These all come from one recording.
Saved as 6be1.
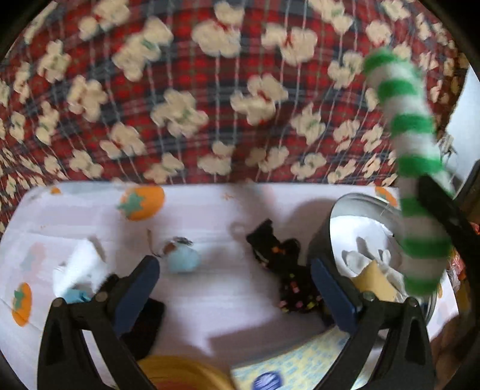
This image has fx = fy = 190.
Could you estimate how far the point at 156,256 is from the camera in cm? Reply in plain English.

Relative to the camera, the point at 156,256 sits at a depth of 23.4cm.

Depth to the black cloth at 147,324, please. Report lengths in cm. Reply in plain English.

The z-distance from the camera to the black cloth at 147,324 is 15.6cm.

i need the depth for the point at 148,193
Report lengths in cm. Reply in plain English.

The distance from the camera to the point at 148,193 comes out to 31.6cm.

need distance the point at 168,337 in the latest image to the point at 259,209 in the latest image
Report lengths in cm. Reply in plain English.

From the point at 168,337 in the latest image to the point at 259,209 in the latest image it is 24.4cm.

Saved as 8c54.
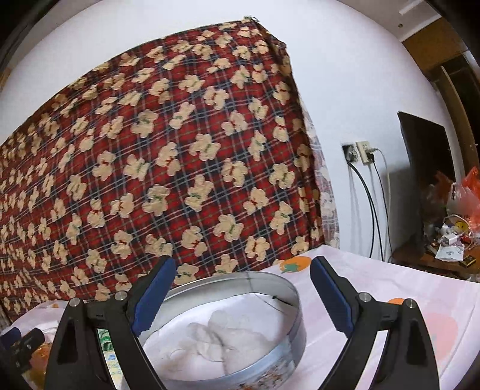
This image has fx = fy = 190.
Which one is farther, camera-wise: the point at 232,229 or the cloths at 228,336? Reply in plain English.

Between the cloths at 228,336 and the point at 232,229, the one that lies farther from the camera is the point at 232,229.

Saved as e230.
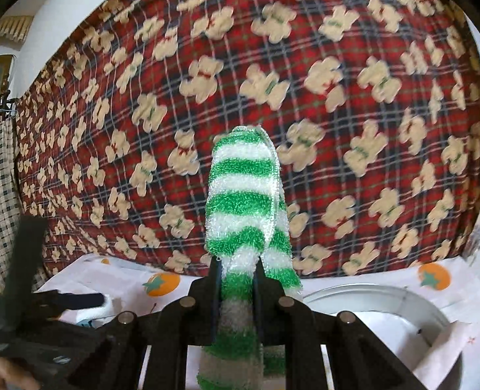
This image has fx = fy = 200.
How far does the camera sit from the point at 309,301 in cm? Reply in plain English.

In camera coordinates, the point at 309,301 has a depth of 23.8cm.

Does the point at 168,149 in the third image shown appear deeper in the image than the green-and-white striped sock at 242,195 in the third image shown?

yes

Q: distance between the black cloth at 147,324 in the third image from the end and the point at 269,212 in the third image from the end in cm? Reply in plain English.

Between the black cloth at 147,324 in the third image from the end and the point at 269,212 in the third image from the end, the distance is 25.6cm.

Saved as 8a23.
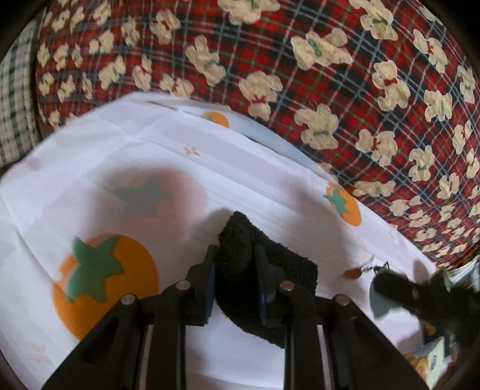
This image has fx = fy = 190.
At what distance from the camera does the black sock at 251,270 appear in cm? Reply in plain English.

From the viewpoint of this photo, the black sock at 251,270 is 10.1cm away.

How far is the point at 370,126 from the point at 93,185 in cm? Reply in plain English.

The Euclidean distance from the point at 370,126 to the point at 93,185 measures 33.9cm.

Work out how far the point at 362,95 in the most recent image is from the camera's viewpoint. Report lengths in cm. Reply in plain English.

Relative to the camera, the point at 362,95 in the most recent image sits at a depth of 16.2cm.

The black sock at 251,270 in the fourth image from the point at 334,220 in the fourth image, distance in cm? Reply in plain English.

The distance from the black sock at 251,270 in the fourth image to the point at 334,220 in the fourth image is 18.2cm.

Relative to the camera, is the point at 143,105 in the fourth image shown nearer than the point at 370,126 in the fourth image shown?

no

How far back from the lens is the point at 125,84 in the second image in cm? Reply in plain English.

The z-distance from the camera to the point at 125,84 in the second image is 39.4cm.

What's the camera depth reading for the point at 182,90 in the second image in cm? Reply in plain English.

The estimated depth of the point at 182,90 in the second image from the camera is 42.9cm.

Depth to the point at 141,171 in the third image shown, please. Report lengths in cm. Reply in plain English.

From where the picture was taken, the point at 141,171 in the third image shown is about 34.8cm away.

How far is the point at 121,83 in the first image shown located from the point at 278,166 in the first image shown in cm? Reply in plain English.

The real-world distance between the point at 121,83 in the first image shown and the point at 278,166 in the first image shown is approximately 29.9cm.

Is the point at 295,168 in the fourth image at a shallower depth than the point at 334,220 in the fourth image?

no

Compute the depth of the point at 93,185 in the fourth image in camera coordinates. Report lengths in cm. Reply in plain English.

Seen from the camera, the point at 93,185 in the fourth image lies at a depth of 13.3cm.

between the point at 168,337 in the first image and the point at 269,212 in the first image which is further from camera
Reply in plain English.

Comparing the point at 168,337 in the first image with the point at 269,212 in the first image, the object at greater depth is the point at 269,212 in the first image.

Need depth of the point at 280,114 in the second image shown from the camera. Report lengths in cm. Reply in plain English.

By my estimate, the point at 280,114 in the second image shown is 48.8cm from the camera.

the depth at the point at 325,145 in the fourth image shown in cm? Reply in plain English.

The point at 325,145 in the fourth image shown has a depth from the camera of 24.1cm.

